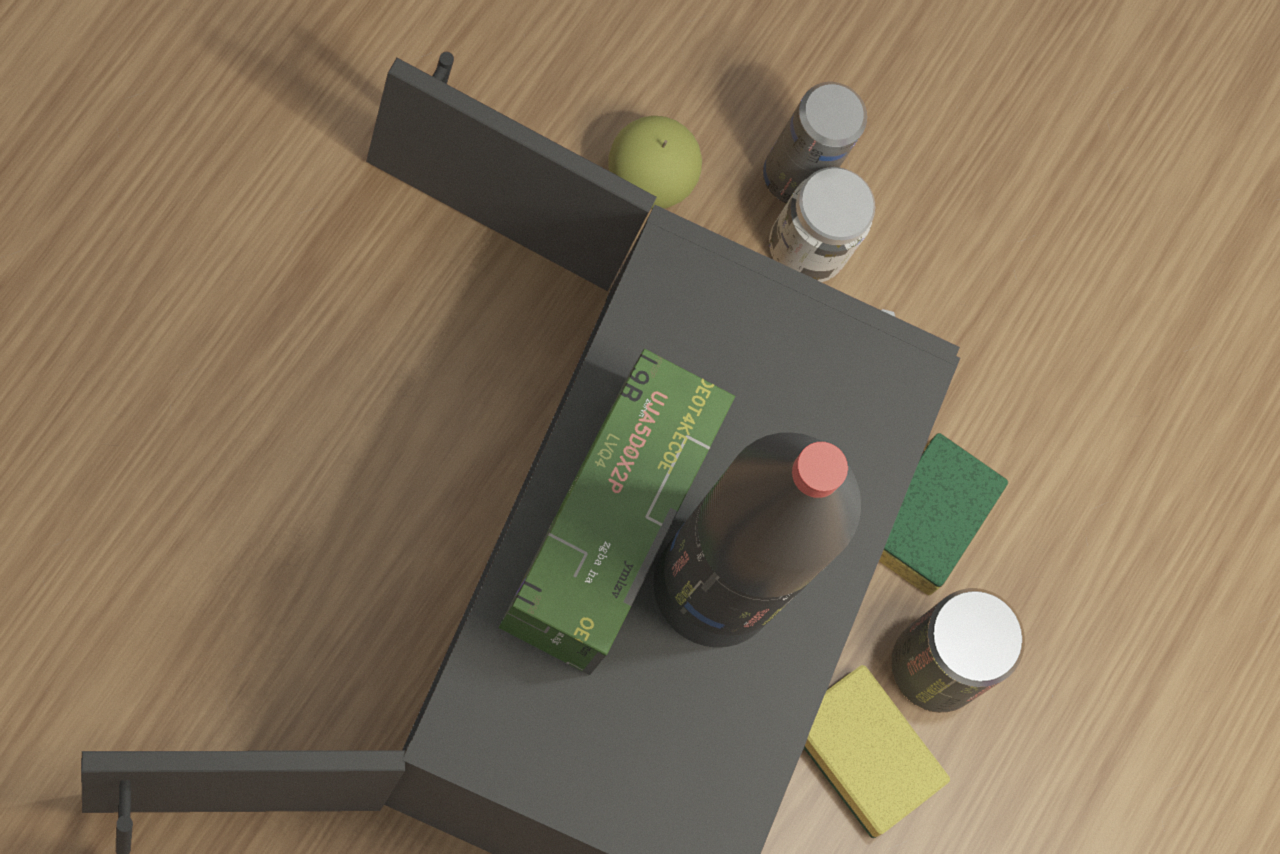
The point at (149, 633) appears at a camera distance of 208 centimeters.
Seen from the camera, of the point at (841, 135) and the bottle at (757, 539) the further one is the point at (841, 135).
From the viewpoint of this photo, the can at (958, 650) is 208 centimeters away.
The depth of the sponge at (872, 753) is 213 centimeters.
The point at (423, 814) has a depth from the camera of 205 centimeters.
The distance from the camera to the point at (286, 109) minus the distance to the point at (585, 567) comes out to 32 centimeters.
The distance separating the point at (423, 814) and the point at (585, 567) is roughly 27 centimeters.
